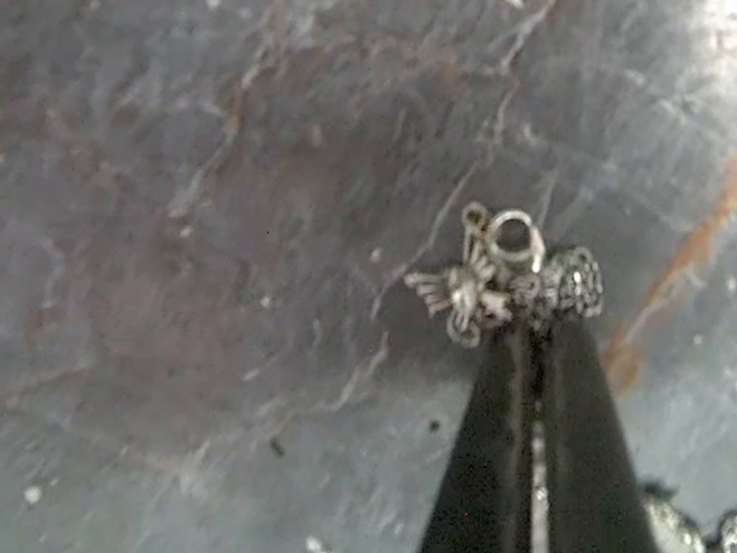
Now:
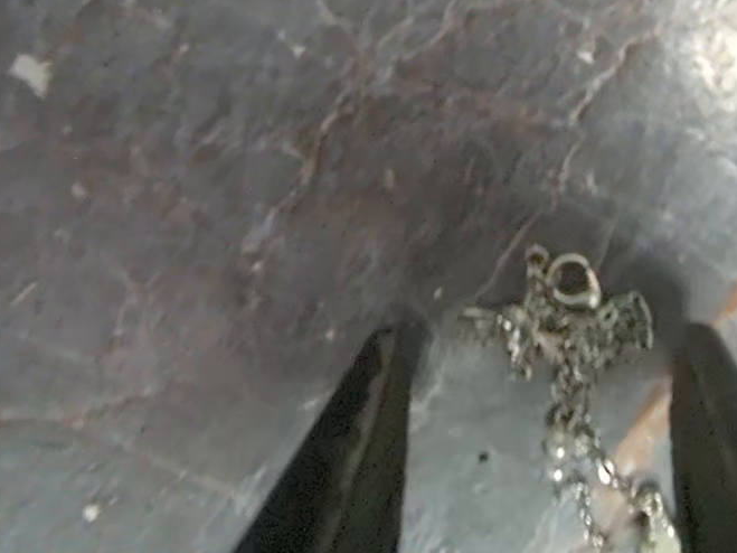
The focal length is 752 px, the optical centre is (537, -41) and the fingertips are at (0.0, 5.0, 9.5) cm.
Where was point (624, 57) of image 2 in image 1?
out of view
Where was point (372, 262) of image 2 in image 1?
[305, 224]
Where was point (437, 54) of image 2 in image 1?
[358, 2]
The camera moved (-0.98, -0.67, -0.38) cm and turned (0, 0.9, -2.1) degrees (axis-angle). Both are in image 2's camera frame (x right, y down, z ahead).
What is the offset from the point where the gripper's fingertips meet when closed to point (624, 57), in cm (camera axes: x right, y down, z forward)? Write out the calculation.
Same point in image 1: out of view, so can't triangulate
Depth by eye ≈ 8.8 cm
Right of the camera = (x - centre x) * depth / focal length = (624 - 537) * 8.8 / 752 = 1.0 cm
Down from the camera = (y - centre y) * depth / focal length = (57 - (-41)) * 8.8 / 752 = 1.1 cm
Offset = (right, down, depth) - fingertips = (1.0, 1.1, 8.8) - (0.0, 5.0, 9.5) = (1.0, -3.9, -0.7) cm
Between the fingers? no
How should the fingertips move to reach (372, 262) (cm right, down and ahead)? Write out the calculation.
Same point in image 1: (305, 224)
Lens distortion: small
With the camera's turn undone = (305, 224) rotated by (0, -0.9, 2.1) degrees = (282, 216)
Disparity in x = 282 - 372 = -90 px
Pixels from centre = 282 - 537 = -255 px
Depth = (focal length * move right - pixels from centre * move ahead) / disparity = (752 * (-0.98) - (-255) * (-0.38)) / (-90) = (-736.96 - 96.9) / (-90) = -833.86 / (-90) = 9.3 cm
Right of the camera ≈ -2.0 cm
Down from the camera ≈ 3.5 cm
Offset = (right, down, depth) - fingertips = (-2.0, 3.5, 9.3) - (0.0, 5.0, 9.5) = (-2.0, -1.5, -0.2) cm
Between the fingers? maybe
